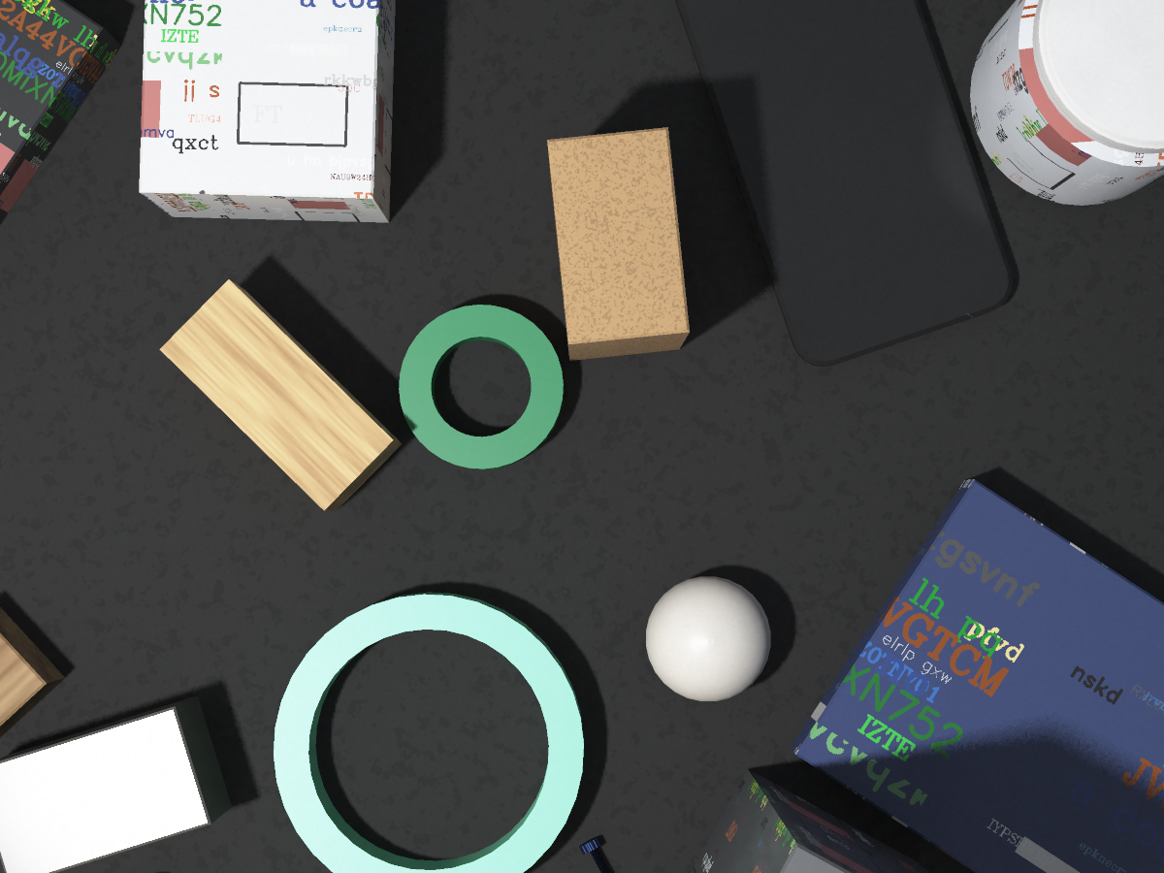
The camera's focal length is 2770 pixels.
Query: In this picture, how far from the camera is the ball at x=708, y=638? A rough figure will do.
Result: 86 cm
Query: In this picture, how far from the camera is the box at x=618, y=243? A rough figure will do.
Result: 82 cm
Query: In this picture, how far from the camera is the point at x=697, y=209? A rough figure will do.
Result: 90 cm
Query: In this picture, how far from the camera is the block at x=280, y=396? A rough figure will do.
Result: 86 cm
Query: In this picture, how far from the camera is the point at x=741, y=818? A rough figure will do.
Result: 84 cm
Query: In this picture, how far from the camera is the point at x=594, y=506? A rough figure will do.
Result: 90 cm
